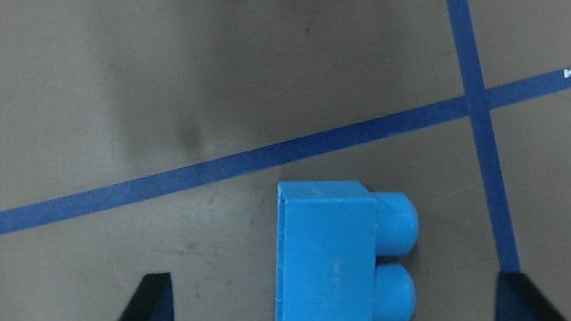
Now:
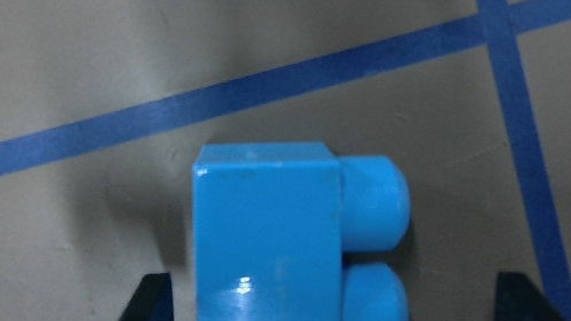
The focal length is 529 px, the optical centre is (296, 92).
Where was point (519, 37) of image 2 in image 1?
[491, 111]
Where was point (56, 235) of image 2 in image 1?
[176, 242]
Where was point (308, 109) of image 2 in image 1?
[349, 158]
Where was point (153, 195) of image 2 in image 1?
[243, 215]
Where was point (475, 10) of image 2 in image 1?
[462, 93]
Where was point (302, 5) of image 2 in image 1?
[347, 88]
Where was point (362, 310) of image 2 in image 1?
[387, 293]
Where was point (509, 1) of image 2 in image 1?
[485, 87]
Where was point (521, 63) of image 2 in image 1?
[492, 129]
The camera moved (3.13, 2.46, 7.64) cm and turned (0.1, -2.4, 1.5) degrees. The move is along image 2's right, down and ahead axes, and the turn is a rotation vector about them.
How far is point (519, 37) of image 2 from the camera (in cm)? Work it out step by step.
Same point in image 1: (491, 111)
Lens distortion: small
Corrected for the turn = (491, 111) rotated by (-0.1, 2.4, -1.5) degrees = (517, 107)
Disparity in y = 107 - 37 = 70 px
Pixels from centre = 107 - 92 = 15 px
Depth = (focal length × move down - pixels from centre × move ahead) / disparity = (529 × 2.46 - 15 × 7.64) / 70 = (1301.34 - 114.6) / 70 = 1186.74 / 70 = 17.0 cm
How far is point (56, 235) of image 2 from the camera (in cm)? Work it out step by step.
Same point in image 1: (176, 242)
Lens distortion: small
Corrected for the turn = (176, 242) rotated by (-0.1, 2.4, -1.5) degrees = (203, 245)
Disparity in x = 203 - 56 = 147 px
Pixels from centre = 203 - 296 = -93 px
Depth = (focal length × move right - pixels from centre × move ahead) / disparity = (529 × 3.13 - (-93) × 7.64) / 147 = (1655.77 - (-710.52)) / 147 = 2366.29 / 147 = 16.1 cm
